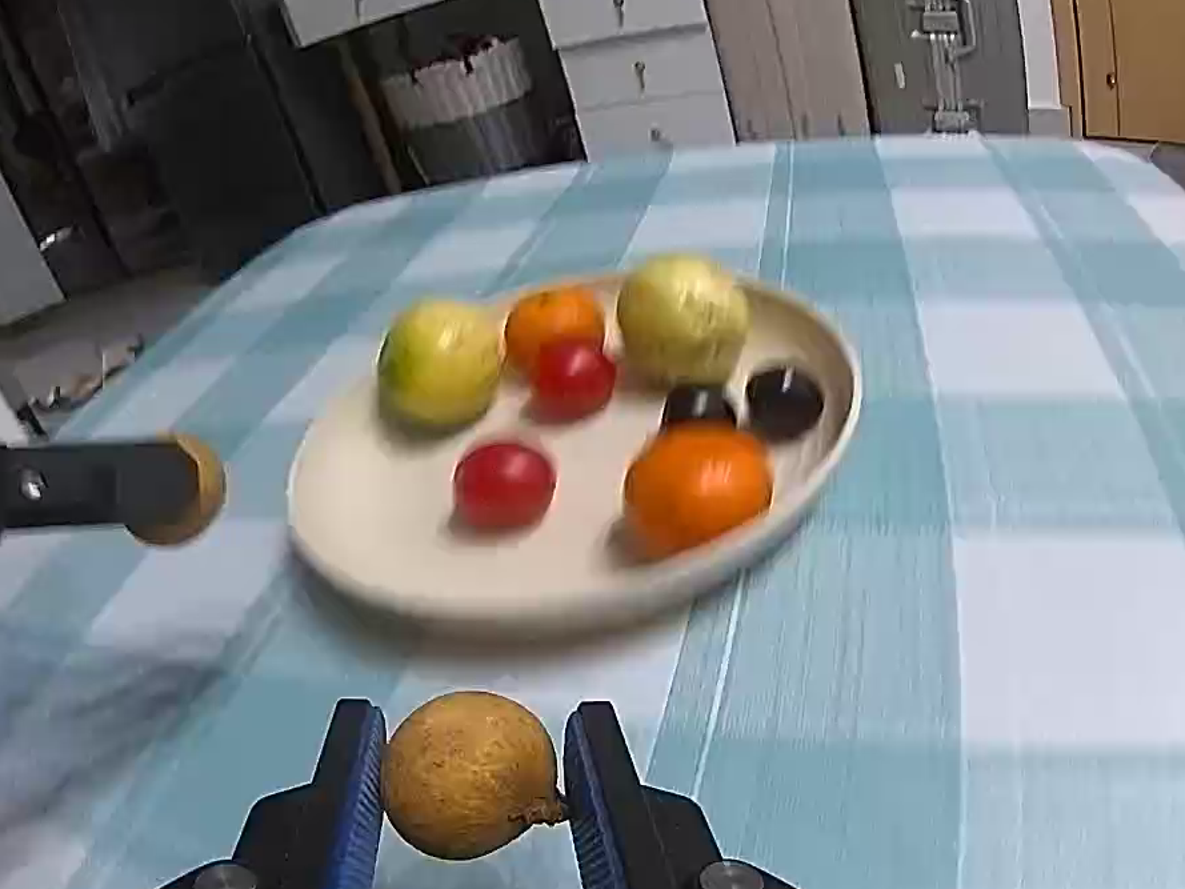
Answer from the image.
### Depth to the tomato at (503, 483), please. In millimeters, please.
It's about 248 mm away.

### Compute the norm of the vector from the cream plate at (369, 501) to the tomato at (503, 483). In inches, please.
I'd say 2.6 in.

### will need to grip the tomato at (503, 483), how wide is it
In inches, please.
I'd put it at 1.2 in.

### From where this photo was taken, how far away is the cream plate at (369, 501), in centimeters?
Looks like 29.6 cm.

